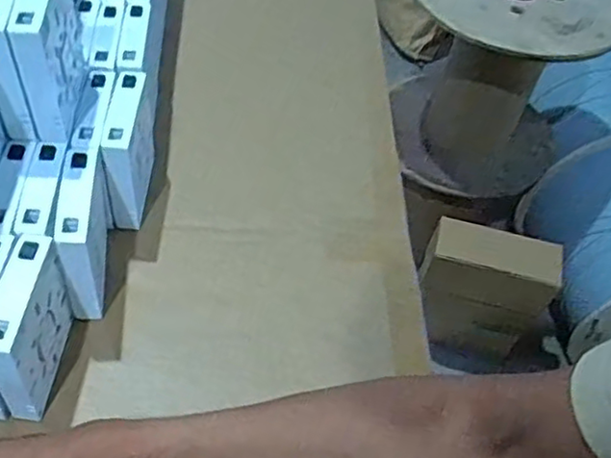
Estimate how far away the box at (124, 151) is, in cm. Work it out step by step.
Opposite edges: (127, 72), (127, 230)
Actual span ≈ 12.3 cm
Apparent span = 230 - 72 = 158 px
Focal length ≈ 660 px
Distance = focal length · actual span / apparent span = 660 · 12.3 / 158 = 51.4 cm
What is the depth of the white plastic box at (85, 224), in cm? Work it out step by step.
Opposite edges: (87, 149), (77, 319)
Actual span ≈ 12.0 cm
Apparent span = √((87 - 77)² + (319 - 149)²) = 170 px
Distance = focal length · actual span / apparent span = 660 · 12.0 / 170 = 46.6 cm
